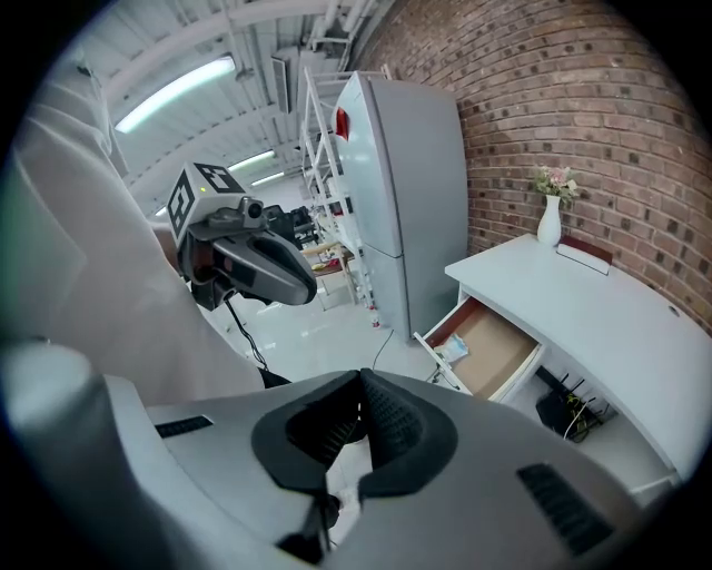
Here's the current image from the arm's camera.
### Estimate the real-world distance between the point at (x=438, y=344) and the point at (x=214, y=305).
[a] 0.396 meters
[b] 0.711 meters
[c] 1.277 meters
[b] 0.711 meters

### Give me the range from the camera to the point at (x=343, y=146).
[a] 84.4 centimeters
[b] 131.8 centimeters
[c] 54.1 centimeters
[a] 84.4 centimeters

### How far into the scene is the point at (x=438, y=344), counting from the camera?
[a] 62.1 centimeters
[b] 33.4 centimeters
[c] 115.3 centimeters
[a] 62.1 centimeters

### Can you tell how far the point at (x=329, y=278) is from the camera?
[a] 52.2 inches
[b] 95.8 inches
[b] 95.8 inches

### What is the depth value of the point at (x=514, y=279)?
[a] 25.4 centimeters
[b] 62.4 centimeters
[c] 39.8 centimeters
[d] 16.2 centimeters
[c] 39.8 centimeters

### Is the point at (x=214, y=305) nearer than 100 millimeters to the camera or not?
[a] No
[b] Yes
[a] No

